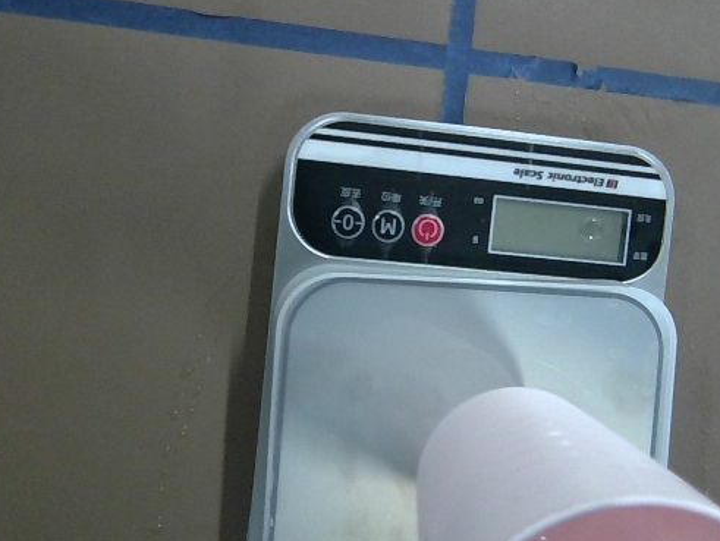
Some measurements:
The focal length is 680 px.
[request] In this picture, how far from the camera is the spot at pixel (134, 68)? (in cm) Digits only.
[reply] 24.9
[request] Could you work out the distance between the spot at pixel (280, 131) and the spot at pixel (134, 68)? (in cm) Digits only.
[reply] 5.7
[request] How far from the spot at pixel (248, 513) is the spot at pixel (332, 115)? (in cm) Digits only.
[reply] 15.5
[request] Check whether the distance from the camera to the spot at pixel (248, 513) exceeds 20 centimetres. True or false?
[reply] True
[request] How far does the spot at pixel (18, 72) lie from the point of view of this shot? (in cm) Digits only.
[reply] 24.5
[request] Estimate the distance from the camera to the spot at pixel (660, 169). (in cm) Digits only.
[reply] 25.4
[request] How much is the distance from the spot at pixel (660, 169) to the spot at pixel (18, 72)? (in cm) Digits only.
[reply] 23.9
